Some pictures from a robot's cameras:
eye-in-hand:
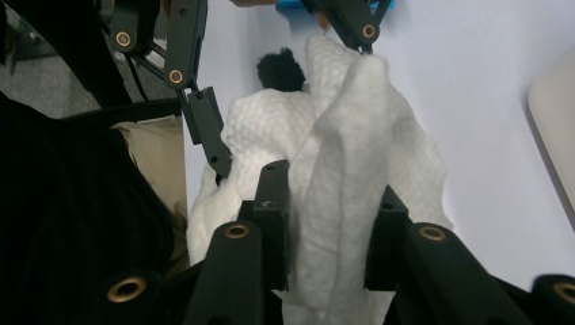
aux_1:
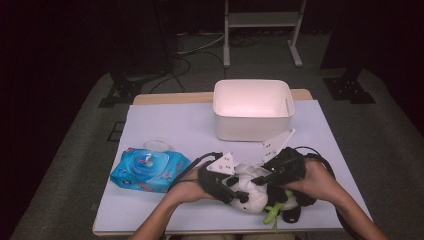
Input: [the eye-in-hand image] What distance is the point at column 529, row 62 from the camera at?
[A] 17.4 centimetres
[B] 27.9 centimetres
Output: [B]
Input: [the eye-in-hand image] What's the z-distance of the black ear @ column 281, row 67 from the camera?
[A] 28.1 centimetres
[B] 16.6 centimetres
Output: [A]
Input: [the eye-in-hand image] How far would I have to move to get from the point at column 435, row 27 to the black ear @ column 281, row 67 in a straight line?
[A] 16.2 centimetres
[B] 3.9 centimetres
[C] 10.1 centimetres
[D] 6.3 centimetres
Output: [A]
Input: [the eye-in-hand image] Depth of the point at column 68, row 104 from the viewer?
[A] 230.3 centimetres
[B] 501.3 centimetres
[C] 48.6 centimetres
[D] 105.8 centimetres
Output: [D]
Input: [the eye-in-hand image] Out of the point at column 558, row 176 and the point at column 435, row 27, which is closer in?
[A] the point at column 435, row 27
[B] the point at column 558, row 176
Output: [B]
